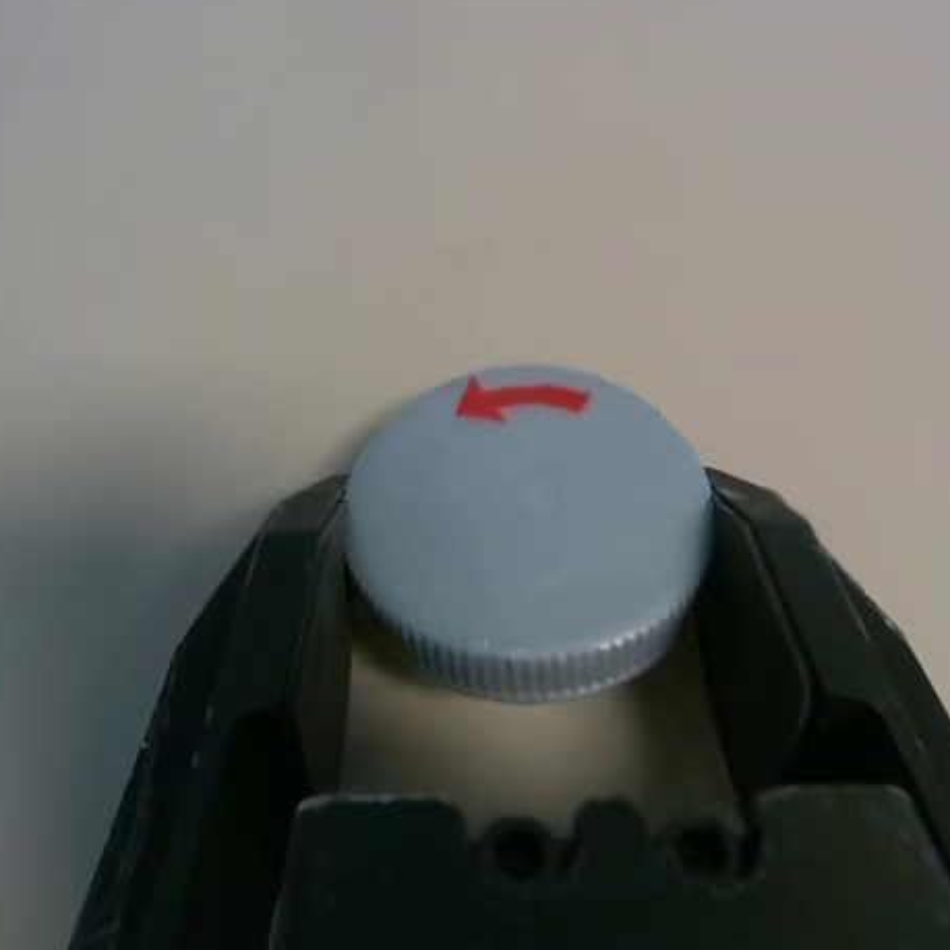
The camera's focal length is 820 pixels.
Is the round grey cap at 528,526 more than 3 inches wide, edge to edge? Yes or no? No.
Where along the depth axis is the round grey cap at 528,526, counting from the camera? 4.3 inches.
